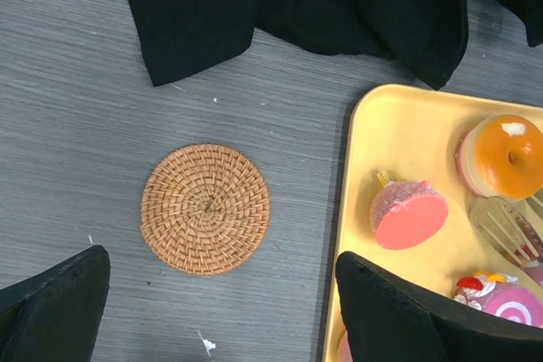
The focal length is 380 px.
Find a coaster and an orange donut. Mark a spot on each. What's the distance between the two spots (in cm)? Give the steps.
Coaster: pixel (204, 201), depth: about 28.3 cm
Orange donut: pixel (502, 155), depth: about 28.9 cm
Offset across the image: about 23.1 cm
Depth offset = 28.9 - 28.3 = 0.6 cm
Straight-line distance = sqrt(offset across the image^2 + depth offset^2) = sqrt(23.1^2 + 0.6^2) = 23.1 cm
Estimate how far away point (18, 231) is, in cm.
26.8
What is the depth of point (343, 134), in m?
0.301
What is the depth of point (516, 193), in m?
0.292
